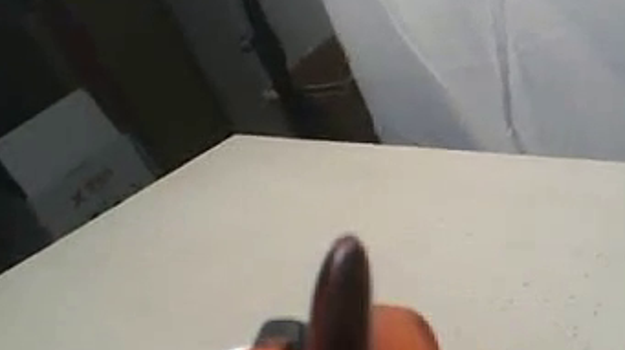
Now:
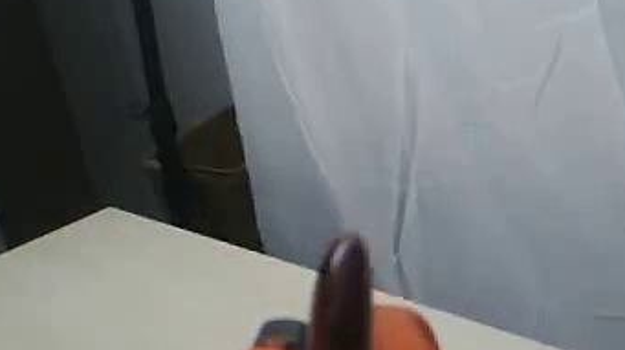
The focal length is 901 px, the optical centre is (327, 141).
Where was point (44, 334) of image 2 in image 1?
[180, 250]
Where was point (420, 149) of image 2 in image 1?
[510, 13]
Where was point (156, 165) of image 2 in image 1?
[275, 95]
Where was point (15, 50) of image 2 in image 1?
[146, 25]
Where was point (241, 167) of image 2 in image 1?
[349, 77]
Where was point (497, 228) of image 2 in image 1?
[602, 75]
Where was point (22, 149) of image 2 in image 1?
[171, 116]
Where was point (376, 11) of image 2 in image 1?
out of view
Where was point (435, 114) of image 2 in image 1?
out of view
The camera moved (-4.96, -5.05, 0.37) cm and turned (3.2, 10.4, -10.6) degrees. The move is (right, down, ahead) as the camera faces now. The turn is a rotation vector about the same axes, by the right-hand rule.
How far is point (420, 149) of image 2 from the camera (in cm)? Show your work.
Same point in image 1: (510, 13)
Lens distortion: small
Corrected for the turn = (510, 13) rotated by (-3.2, -10.4, 10.6) degrees = (359, 86)
Shift in y = 86 - 149 = -63 px
Pixels from centre = 86 - 141 = -55 px
Depth = (focal length * move down - pixels from centre * move ahead) / shift = (901 * (-5.05) - (-55) * 0.37) / (-63) = (-4550.05 - (-20.35)) / (-63) = -4529.7 / (-63) = 71.9 cm
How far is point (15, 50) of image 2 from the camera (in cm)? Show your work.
Same point in image 1: (146, 25)
Lens distortion: small
Corrected for the turn = (146, 25) rotated by (-3.2, -10.4, 10.6) degrees = (-8, 23)
Shift in y = 23 - 50 = -27 px
Pixels from centre = 23 - 141 = -118 px
Depth = (focal length * move down - pixels from centre * move ahead) / shift = (901 * (-5.05) - (-118) * 0.37) / (-27) = (-4550.05 - (-43.66)) / (-27) = -4506.39 / (-27) = 166.9 cm
